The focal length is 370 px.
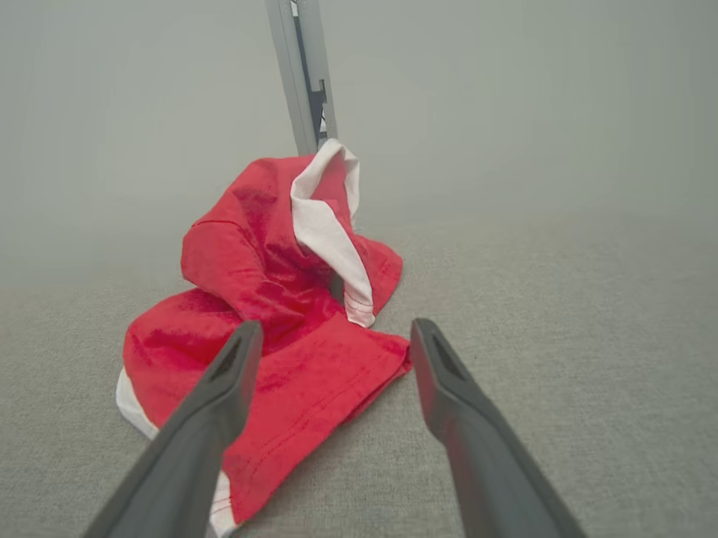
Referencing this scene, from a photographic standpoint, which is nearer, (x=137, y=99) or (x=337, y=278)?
(x=337, y=278)

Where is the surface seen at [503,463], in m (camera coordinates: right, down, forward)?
(0.025, 0.034, 0.063)

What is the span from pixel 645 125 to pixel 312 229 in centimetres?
69.1

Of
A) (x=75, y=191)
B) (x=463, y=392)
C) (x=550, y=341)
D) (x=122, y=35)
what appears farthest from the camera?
(x=75, y=191)

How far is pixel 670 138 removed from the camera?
0.669 m

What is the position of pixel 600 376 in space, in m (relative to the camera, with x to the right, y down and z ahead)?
(0.131, 0.059, 0.204)

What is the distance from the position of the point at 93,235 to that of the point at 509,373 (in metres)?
0.791

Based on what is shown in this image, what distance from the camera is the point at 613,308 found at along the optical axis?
0.833 feet

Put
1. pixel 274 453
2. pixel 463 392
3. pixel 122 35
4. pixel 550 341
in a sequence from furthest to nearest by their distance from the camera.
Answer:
pixel 122 35 > pixel 550 341 > pixel 274 453 > pixel 463 392

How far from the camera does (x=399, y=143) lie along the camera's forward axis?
2.168 feet

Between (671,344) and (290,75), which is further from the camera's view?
(290,75)

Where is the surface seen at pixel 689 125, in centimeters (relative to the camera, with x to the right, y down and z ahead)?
(55.8, -24.2, 66.0)

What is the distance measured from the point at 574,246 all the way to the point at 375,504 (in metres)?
0.282

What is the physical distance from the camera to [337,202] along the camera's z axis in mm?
293

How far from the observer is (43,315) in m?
0.325

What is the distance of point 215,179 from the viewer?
2.179 ft

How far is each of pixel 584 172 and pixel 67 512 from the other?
815 millimetres

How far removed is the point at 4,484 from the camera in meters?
0.171

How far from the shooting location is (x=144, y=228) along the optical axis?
2.287 ft

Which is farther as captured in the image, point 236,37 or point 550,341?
point 236,37

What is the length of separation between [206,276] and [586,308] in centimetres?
25.2

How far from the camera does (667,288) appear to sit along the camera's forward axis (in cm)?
26.9

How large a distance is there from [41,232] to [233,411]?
2.838ft
